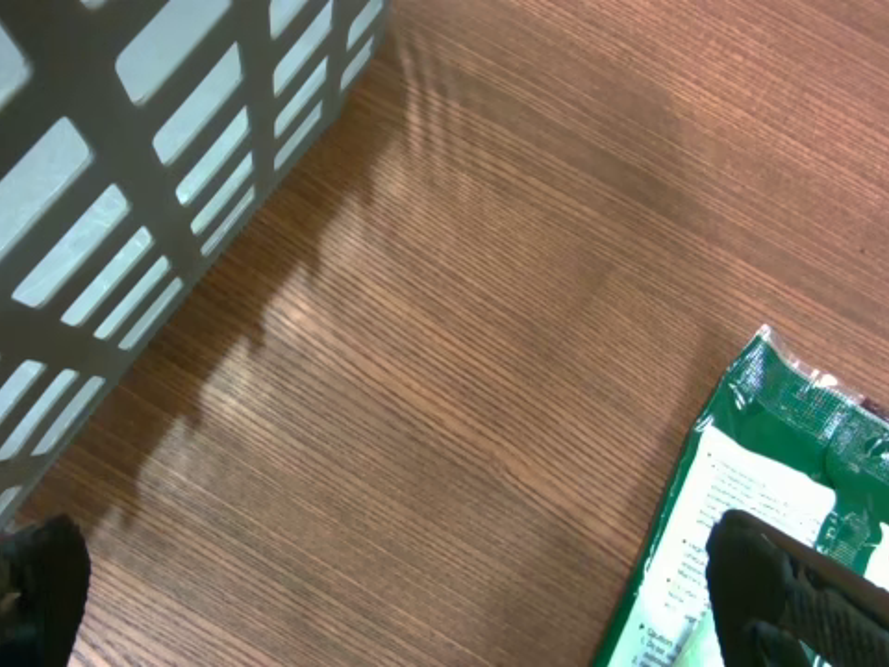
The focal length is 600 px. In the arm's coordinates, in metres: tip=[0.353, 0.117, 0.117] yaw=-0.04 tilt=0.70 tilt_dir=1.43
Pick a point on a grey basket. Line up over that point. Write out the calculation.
Grey basket: pixel (36, 84)
Where the gripper would land: (368, 510)
Error right in the picture ≈ -0.048 m
Error up in the picture ≈ 0.059 m
Picture right, in the arm's axes = (cos(yaw), sin(yaw)) = (cos(-0.04), sin(-0.04)) = (0.999, -0.040)
Picture up, in the arm's axes = (-sin(yaw), cos(yaw)) = (0.040, 0.999)
Move = error right × picture right + error up × picture up = -0.048 × (0.999, -0.040) + 0.059 × (0.040, 0.999) = (-0.046, 0.061) m
Goal = tip + move = (0.353, 0.117) + (-0.046, 0.061) = (0.307, 0.178) m
Distance to move = √((-0.046)² + 0.061²) = 0.076 m
Lined up already (within 0.02 m)? 0.076 ≥ 0.02, so no
